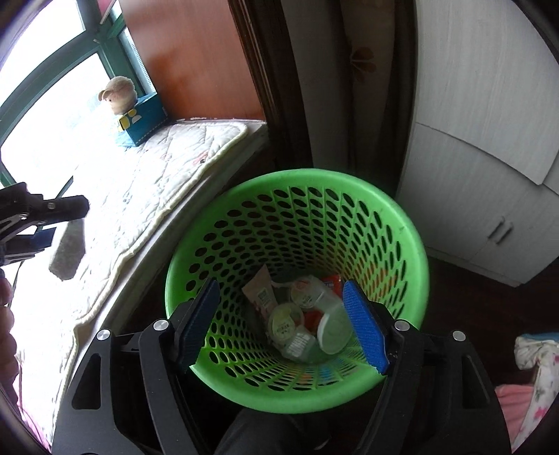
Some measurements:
farther one between point (x=206, y=163) and the green bin near (x=297, y=273): the green bin near (x=297, y=273)
point (x=149, y=92) camera range: 25.6 inches
farther object (point (x=340, y=99) | point (x=131, y=125)): point (x=340, y=99)
estimated 3D distance, point (x=326, y=308) to the green bin near (x=297, y=273): 3.8 inches
camera depth of point (x=351, y=101): 19.5 inches
